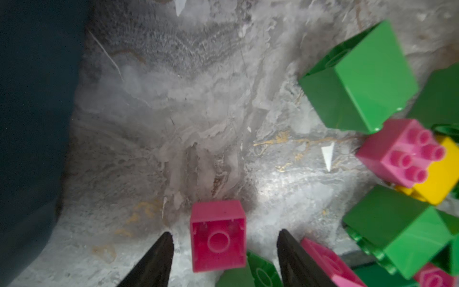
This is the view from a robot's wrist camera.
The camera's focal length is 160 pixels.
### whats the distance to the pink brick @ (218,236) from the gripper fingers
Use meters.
about 0.004 meters

